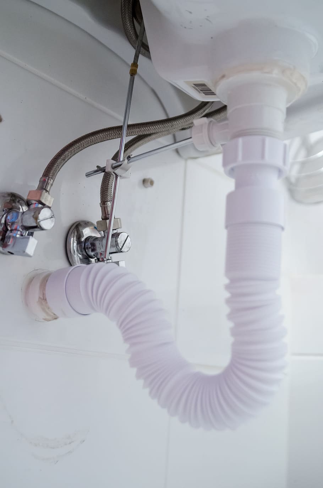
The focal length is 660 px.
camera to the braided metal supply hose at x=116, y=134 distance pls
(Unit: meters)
0.616 m
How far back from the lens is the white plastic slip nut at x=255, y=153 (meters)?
0.494 m
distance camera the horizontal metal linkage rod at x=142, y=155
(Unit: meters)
0.597 m
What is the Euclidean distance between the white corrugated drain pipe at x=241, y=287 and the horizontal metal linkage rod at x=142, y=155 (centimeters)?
18.0 cm
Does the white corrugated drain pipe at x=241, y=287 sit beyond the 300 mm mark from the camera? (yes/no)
Yes
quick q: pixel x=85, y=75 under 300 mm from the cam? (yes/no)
No
